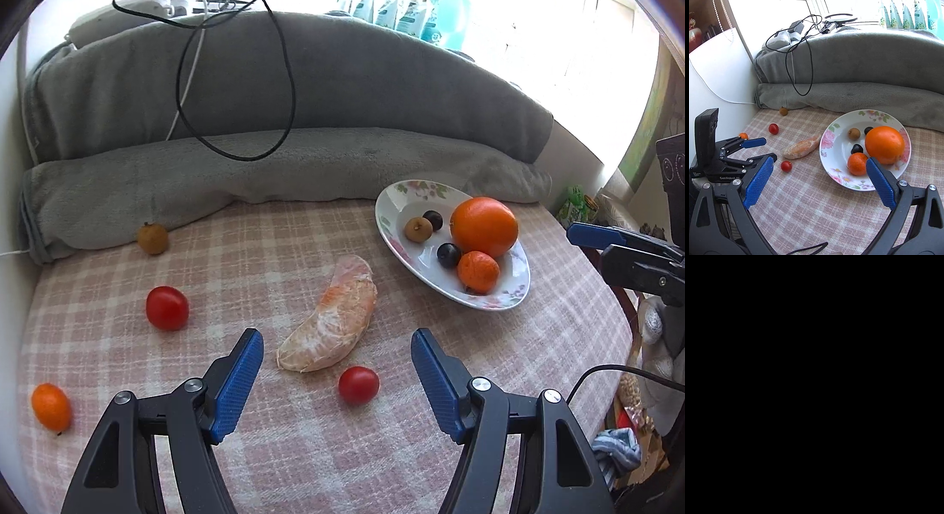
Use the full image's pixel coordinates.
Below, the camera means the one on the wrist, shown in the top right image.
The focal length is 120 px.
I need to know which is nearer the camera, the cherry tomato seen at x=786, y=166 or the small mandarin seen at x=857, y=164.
The small mandarin is nearer the lens.
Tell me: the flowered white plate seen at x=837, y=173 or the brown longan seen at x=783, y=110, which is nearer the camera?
The flowered white plate sits closer.
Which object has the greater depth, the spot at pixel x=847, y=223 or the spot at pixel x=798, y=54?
The spot at pixel x=798, y=54, by depth.
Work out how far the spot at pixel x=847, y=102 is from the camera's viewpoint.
Somewhere near 284 mm.
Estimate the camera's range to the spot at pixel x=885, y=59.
Roughly 200 mm from the viewpoint.
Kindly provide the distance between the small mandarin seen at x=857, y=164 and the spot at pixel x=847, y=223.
107 mm or so.
